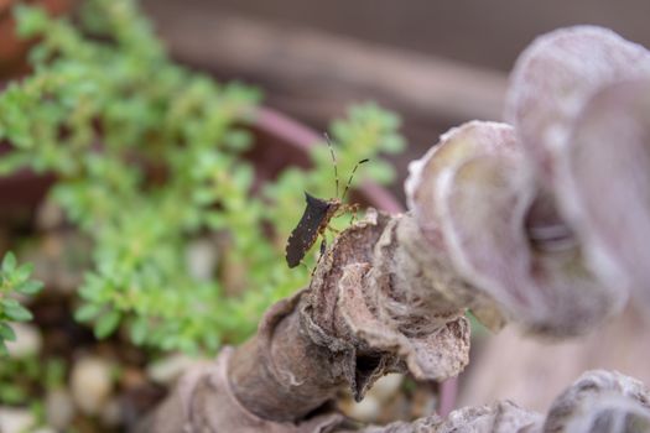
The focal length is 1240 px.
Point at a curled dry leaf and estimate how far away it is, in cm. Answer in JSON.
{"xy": [499, 230], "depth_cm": 13.1}
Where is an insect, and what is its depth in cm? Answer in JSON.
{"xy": [317, 218], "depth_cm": 17.3}
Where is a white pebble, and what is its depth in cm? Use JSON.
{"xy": [91, 384], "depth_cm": 22.2}
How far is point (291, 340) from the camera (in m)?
0.16
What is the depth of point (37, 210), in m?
0.25
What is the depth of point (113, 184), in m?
0.23
